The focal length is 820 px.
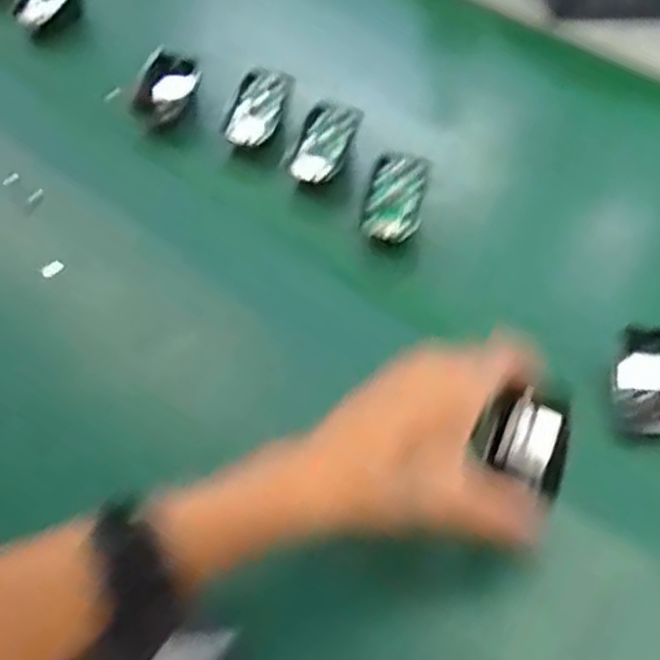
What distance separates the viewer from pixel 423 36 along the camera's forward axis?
99.1 cm

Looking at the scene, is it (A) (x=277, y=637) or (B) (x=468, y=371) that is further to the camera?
(A) (x=277, y=637)

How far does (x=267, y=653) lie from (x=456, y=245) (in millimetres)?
721

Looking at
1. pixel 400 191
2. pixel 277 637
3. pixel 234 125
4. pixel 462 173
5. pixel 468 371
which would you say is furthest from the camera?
pixel 462 173

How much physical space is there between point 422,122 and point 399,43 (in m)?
0.10

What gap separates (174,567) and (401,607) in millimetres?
168

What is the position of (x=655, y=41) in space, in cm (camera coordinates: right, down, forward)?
(33.2, -29.4, 80.5)

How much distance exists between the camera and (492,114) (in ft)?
3.40

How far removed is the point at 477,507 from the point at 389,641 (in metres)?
0.12

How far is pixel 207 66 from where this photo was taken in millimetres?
923

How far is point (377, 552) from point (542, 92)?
0.76m

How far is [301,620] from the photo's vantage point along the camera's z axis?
473 mm

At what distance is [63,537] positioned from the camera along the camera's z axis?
1.285 feet

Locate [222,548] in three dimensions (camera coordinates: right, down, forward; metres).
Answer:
(-0.047, 0.098, 0.382)

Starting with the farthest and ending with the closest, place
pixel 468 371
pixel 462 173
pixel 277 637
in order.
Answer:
pixel 462 173 → pixel 277 637 → pixel 468 371

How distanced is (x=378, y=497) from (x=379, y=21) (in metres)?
0.74

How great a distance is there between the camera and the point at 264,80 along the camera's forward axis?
0.70 metres

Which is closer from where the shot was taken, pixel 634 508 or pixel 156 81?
pixel 634 508

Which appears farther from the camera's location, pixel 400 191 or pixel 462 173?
pixel 462 173

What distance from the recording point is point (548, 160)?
1.09 metres

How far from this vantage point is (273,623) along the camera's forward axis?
468 millimetres

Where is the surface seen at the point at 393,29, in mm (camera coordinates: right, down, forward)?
(79, -368, 992)

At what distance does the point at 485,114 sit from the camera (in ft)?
3.39
